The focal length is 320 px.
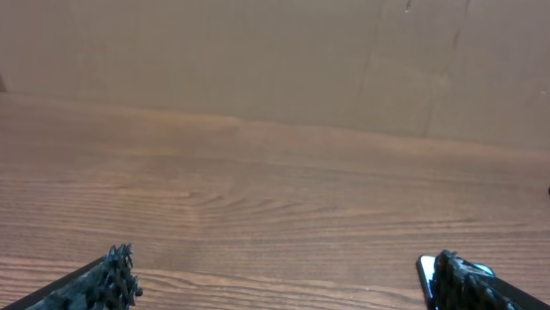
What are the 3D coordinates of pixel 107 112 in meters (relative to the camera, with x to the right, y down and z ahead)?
(-0.298, -0.075, 0.583)

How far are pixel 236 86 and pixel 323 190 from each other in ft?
0.886

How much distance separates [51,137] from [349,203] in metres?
0.446

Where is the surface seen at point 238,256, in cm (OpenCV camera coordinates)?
(-3.6, 10.1, 32.1)

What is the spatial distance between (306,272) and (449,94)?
0.461 m

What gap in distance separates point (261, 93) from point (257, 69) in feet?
0.151

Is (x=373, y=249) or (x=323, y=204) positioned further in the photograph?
(x=323, y=204)

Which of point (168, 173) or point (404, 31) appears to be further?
point (404, 31)

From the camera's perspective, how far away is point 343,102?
0.601 m

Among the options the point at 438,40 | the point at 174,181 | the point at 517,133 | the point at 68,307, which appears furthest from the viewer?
the point at 517,133

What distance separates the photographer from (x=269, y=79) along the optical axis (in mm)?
584

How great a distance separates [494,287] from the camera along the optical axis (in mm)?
70

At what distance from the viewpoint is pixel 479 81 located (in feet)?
1.879

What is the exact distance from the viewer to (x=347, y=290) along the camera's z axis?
29.5cm

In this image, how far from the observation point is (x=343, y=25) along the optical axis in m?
0.536

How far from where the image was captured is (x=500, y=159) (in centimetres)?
56.0

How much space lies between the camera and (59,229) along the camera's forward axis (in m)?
0.334

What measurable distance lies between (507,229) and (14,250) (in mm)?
544

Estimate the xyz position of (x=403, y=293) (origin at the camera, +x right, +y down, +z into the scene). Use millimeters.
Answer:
(121, 130, 297)

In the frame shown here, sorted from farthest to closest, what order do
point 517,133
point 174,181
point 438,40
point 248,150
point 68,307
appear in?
point 517,133 > point 438,40 > point 248,150 > point 174,181 > point 68,307

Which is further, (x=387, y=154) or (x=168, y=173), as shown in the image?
(x=387, y=154)

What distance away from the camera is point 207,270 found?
0.303 metres

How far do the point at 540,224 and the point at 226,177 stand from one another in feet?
1.375
